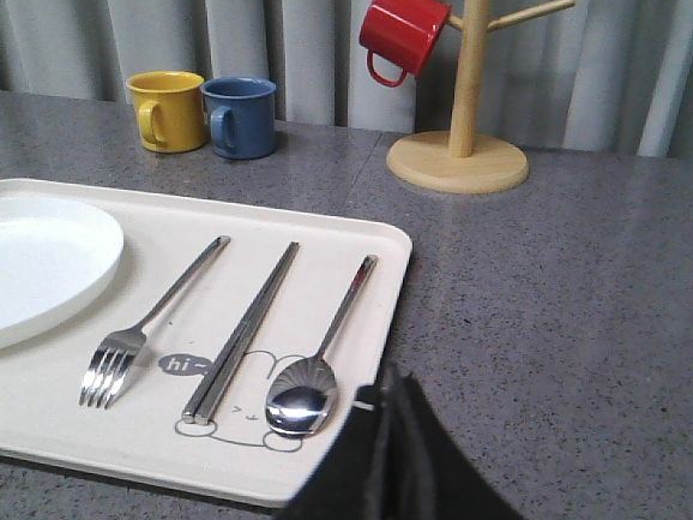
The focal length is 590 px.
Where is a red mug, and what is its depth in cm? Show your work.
Location: (403, 22)
Opposite edges: (363, 19), (430, 51)
Size in the image = √((430 − 363)² + (51 − 19)²) = 74 px
Actual size ≈ 7.1 cm
Depth = focal length × actual size ÷ size in the image = 590 × 7.1 ÷ 74 = 56.6 cm
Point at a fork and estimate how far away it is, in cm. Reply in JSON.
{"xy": [118, 348], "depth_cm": 33.4}
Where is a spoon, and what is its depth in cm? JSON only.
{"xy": [302, 394], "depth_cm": 31.9}
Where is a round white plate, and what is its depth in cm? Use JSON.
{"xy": [60, 244], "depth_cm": 44.8}
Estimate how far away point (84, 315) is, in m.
0.382
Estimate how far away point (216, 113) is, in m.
0.580
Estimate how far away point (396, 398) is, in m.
0.104
